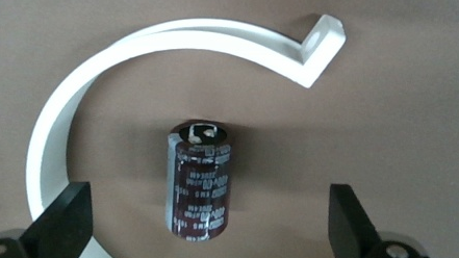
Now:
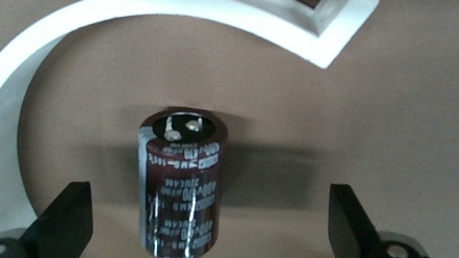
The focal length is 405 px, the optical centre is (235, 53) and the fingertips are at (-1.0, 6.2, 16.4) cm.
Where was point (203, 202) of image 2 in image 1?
[218, 191]
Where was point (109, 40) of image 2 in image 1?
[145, 67]
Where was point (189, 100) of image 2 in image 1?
[206, 113]
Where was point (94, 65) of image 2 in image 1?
[132, 86]
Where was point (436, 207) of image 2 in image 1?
[401, 200]
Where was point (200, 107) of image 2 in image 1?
[214, 119]
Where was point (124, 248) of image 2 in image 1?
[152, 229]
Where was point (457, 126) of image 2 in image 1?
[414, 134]
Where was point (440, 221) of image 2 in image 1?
[405, 211]
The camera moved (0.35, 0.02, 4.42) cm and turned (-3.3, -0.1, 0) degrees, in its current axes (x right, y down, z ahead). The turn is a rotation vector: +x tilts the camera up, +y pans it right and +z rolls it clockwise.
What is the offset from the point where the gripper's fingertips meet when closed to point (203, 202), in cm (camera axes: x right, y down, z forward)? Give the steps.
In image 1: (218, 191)
Lens distortion: small
Corrected for the turn = (218, 191) rotated by (3.3, 0.1, 0) degrees = (219, 165)
Parallax in y = 165 - 202 = -37 px
Pixels from centre = 165 - 53 = 112 px
Depth = (focal length * move down - pixels from centre * move ahead) / parallax = (405 * 0.02 - 112 * 4.42) / (-37) = (8.1 - 495.04) / (-37) = -486.94 / (-37) = 13.2 cm
Right of the camera = (x - centre x) * depth / focal length = (203 - 235) * 13.2 / 405 = -1.0 cm
Down from the camera = (y - centre y) * depth / focal length = (202 - 53) * 13.2 / 405 = 4.9 cm
From the fingertips = (right, down, depth) - fingertips = (-1.0, 4.9, 13.2) - (-1.0, 6.2, 16.4) = (0.0, -1.3, -3.2) cm
Between the fingers? maybe
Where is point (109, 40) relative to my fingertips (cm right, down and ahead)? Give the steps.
In image 1: (145, 67)
Lens distortion: small
Corrected for the turn = (145, 67) rotated by (3.3, 0.1, 0) degrees = (146, 44)
Parallax in x = 146 - 109 = 37 px
Pixels from centre = 146 - 235 = -89 px
Depth = (focal length * move right - pixels from centre * move ahead) / parallax = (405 * 0.35 - (-89) * 4.42) / 37 = (141.75 - (-393.38)) / 37 = 535.13 / 37 = 14.5 cm
Right of the camera = (x - centre x) * depth / focal length = (109 - 235) * 14.5 / 405 = -4.5 cm
Down from the camera = (y - centre y) * depth / focal length = (40 - 53) * 14.5 / 405 = -0.5 cm
From the fingertips = (right, down, depth) - fingertips = (-4.5, -0.5, 14.5) - (-1.0, 6.2, 16.4) = (-3.5, -6.7, -1.9) cm
Between the fingers? no
